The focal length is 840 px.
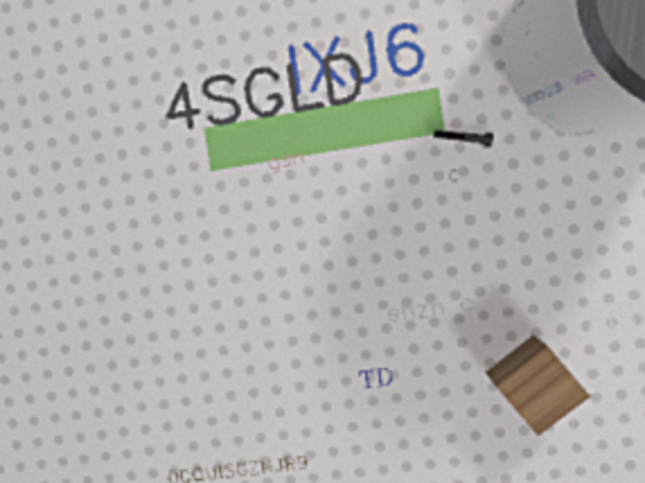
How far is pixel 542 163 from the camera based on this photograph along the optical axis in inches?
13.63

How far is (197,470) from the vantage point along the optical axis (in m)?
0.357

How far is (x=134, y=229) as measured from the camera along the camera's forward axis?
351 mm

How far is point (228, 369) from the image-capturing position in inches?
13.94

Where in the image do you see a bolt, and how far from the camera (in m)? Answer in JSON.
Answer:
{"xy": [465, 136], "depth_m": 0.341}

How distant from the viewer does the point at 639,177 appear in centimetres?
34.6

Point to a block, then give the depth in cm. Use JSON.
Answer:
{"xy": [537, 384], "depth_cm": 32.7}

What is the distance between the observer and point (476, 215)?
0.348 m
